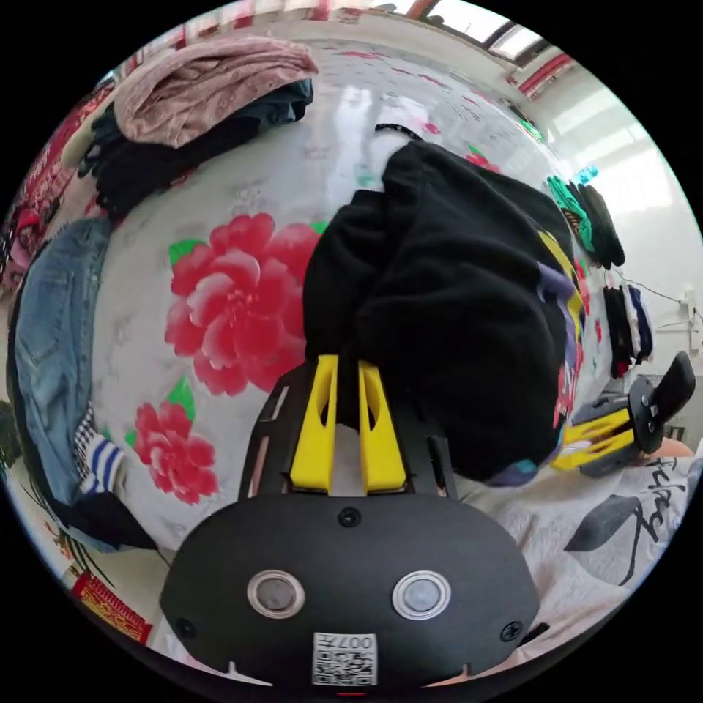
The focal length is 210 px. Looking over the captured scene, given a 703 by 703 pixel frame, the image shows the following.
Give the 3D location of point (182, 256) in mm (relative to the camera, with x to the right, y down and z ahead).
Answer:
(-191, -113, 163)

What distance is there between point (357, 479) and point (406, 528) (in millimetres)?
170

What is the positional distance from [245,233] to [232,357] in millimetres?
132

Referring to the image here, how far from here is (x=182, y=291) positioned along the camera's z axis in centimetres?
16.4

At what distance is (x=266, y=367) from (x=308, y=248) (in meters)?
0.124

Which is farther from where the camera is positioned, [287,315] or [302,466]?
[287,315]

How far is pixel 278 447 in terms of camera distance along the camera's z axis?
2.73 inches

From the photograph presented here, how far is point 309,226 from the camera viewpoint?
189mm

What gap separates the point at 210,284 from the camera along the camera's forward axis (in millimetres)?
170

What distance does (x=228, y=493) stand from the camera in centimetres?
16.9

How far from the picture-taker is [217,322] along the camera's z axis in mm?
172

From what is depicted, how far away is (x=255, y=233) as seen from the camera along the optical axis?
17.9 cm

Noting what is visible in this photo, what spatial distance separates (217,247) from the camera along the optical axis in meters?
0.171

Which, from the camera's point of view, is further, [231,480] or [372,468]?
[231,480]

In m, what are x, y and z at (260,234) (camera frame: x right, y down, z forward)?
(-0.099, -0.129, 0.180)

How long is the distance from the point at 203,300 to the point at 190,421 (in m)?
0.124

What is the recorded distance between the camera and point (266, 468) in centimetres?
6.2

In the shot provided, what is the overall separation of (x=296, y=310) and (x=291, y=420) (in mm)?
131

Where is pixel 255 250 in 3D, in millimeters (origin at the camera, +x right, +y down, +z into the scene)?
(-102, -110, 179)

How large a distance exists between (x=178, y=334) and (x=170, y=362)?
1.19 inches

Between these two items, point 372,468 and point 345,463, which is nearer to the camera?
point 372,468
